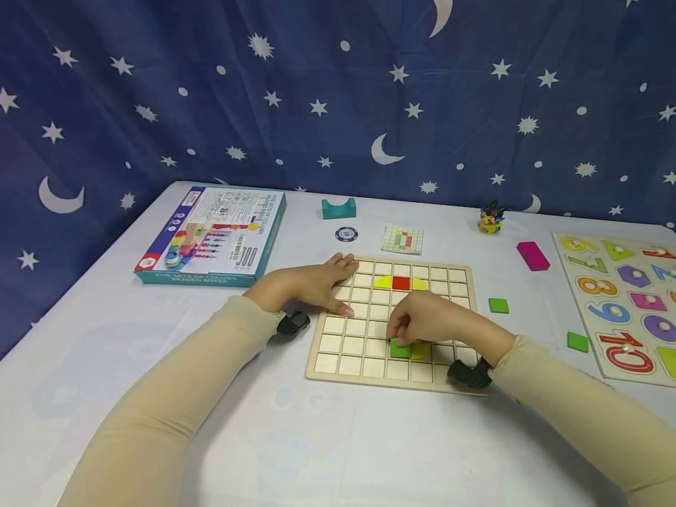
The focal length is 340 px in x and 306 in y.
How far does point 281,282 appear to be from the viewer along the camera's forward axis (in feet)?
1.340

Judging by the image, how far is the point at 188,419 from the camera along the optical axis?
12.55 inches

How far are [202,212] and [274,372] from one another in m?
0.325

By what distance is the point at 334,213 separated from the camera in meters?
0.622

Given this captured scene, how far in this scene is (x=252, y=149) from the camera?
614 millimetres

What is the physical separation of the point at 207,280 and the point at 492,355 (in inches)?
15.29

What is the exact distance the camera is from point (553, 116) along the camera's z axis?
1.655ft

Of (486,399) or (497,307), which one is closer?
(486,399)

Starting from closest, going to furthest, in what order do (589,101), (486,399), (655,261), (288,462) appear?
(288,462) < (486,399) < (589,101) < (655,261)

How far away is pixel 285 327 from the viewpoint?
0.418 metres

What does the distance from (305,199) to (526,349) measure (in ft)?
1.618

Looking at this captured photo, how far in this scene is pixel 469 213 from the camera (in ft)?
2.089

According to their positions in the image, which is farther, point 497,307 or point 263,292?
point 497,307

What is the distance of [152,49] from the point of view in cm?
50.5

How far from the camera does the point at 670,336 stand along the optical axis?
1.401 feet

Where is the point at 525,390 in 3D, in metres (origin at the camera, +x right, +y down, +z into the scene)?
(0.173, 0.140, 0.294)

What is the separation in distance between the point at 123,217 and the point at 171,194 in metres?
0.098

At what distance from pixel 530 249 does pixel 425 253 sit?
0.606 ft

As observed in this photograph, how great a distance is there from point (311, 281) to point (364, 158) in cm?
29.5

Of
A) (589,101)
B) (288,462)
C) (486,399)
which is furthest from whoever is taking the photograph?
(589,101)

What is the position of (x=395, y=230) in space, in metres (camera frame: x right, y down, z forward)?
(0.104, -0.046, 0.600)

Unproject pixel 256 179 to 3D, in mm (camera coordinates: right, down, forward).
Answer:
(-155, -158, 672)

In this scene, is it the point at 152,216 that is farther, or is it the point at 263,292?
the point at 152,216
